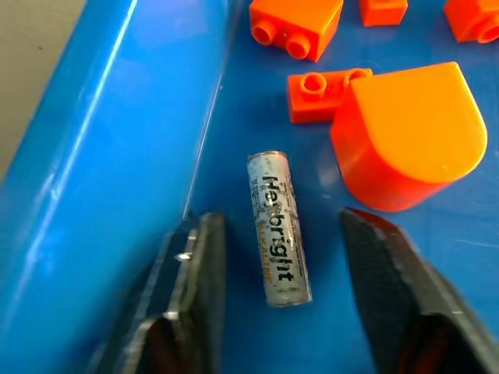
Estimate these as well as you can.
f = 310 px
**Looking at the silver battery at (278, 227), how wide is it? Use inches.**
Roughly 0.5 inches.

**How long is the silver battery at (278, 227) at its longest point? Use inches.**
It's about 1.8 inches long.

**What's the camera depth reading for the domed brick at (411, 133)? Use inches.**
About 3.1 inches from the camera.

